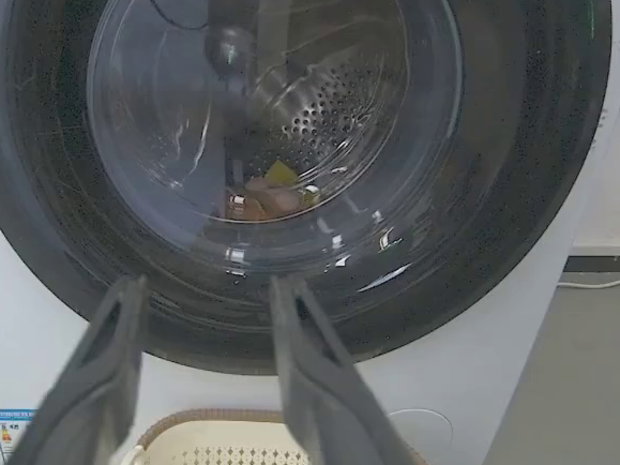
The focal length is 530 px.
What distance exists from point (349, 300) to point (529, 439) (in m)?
0.48

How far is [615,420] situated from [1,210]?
90.9 cm

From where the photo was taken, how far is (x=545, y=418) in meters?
0.85

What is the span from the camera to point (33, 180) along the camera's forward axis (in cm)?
40.2

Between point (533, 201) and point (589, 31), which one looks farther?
point (533, 201)

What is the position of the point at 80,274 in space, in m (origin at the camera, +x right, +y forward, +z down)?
(-0.204, 0.440, 0.038)

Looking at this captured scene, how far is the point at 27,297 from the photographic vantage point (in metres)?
0.47

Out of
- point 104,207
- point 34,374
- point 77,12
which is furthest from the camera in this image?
point 34,374

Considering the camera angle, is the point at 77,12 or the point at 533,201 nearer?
the point at 77,12

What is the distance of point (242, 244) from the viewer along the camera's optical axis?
0.53 meters

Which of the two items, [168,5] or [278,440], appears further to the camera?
[278,440]

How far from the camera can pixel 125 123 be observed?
1.463ft

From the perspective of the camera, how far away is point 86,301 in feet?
1.47

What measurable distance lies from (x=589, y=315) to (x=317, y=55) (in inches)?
35.84

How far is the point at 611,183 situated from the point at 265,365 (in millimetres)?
973

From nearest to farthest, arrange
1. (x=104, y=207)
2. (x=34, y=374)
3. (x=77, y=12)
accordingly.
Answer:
(x=77, y=12) → (x=104, y=207) → (x=34, y=374)

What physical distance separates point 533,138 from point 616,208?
0.90 meters

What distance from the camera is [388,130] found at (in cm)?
49.4

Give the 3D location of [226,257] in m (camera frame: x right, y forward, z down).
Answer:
(-0.084, 0.518, 0.026)

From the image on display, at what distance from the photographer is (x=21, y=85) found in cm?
37.5

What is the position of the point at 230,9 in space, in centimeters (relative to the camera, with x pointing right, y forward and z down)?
(-6.5, 42.7, -18.1)

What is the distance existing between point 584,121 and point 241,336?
33.2 centimetres

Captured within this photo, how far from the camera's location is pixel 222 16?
1.405 ft
